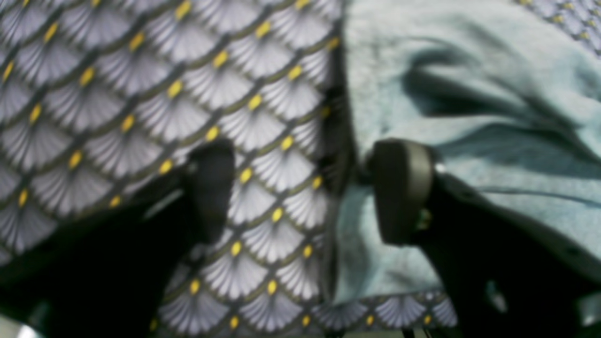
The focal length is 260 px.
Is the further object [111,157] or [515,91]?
[515,91]

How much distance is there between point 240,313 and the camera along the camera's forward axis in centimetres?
13.2

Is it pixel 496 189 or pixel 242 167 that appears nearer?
pixel 242 167

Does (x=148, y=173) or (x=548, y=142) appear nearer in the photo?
(x=148, y=173)

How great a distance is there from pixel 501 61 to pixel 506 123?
37 millimetres

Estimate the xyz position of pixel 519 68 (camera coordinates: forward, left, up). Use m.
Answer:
(0.140, -0.119, 0.057)

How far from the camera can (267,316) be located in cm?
13.5

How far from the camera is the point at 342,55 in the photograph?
0.139 metres

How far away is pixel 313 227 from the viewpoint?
0.458ft

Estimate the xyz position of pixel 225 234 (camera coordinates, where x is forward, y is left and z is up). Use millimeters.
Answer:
(130, 41, -32)

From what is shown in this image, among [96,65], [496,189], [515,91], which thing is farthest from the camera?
[496,189]

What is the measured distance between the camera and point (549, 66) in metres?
0.143

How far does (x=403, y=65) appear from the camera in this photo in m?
0.122

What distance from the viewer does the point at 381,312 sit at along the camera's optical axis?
0.150m

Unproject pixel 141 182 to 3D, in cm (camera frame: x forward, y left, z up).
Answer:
(12.1, 7.8, -0.5)

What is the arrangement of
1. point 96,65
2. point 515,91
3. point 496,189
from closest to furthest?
1. point 96,65
2. point 515,91
3. point 496,189

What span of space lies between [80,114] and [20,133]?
2.6cm

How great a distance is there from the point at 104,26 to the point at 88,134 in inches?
1.99

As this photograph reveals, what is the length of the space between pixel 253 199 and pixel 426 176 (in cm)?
8.6

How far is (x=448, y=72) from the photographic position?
4.86 inches

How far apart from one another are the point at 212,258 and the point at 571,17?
285mm

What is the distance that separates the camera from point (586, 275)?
0.150ft

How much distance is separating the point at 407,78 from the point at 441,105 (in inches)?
0.95
